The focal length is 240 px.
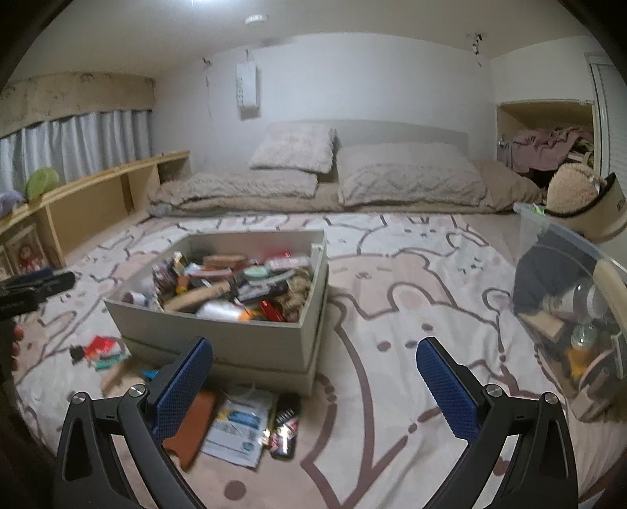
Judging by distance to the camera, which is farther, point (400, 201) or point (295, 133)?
point (295, 133)

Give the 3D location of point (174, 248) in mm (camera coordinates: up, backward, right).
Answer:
(43, -428, -286)

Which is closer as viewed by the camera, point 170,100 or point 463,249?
point 463,249

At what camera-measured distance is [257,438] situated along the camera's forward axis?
0.653 feet

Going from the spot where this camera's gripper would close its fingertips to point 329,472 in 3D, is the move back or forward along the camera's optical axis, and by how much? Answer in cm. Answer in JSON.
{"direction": "forward", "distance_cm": 4.1}

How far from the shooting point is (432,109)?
1.032 meters

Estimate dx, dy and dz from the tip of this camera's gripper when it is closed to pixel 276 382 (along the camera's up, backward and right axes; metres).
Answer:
(-0.093, -0.122, -0.046)

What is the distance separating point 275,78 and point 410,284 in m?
1.302

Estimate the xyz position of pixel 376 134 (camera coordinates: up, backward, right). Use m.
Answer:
(0.735, -1.148, 0.333)

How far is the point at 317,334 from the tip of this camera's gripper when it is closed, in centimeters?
17.5

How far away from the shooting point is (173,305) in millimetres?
275

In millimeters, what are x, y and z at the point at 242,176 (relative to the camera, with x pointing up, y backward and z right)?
(416, -992, -329)

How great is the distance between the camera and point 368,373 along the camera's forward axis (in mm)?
284

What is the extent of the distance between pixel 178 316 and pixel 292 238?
0.869ft

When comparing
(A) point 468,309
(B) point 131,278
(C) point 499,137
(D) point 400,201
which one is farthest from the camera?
(C) point 499,137

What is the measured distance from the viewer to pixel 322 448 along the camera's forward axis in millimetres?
197

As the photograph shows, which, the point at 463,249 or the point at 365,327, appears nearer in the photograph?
the point at 365,327

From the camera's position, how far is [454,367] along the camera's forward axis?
3.07 inches

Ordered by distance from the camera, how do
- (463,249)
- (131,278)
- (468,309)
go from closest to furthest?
(131,278)
(468,309)
(463,249)

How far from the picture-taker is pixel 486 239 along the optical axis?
0.604 metres

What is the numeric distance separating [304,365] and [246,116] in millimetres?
1394

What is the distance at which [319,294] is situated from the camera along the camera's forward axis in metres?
0.322

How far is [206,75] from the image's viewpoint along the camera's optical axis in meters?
1.004

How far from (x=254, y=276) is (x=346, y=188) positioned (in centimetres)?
68.9

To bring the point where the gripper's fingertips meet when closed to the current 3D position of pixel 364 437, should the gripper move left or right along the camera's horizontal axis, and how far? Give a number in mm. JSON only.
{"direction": "right", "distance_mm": 50}

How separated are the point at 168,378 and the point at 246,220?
0.857 m

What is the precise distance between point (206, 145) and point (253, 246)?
3.931ft
